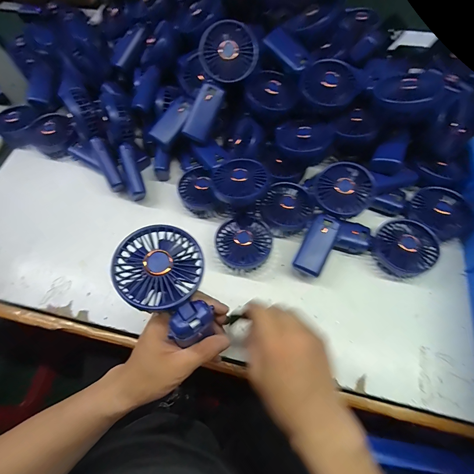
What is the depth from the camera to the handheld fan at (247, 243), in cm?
43.4
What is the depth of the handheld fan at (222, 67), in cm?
44.1
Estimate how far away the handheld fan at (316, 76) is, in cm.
46.0
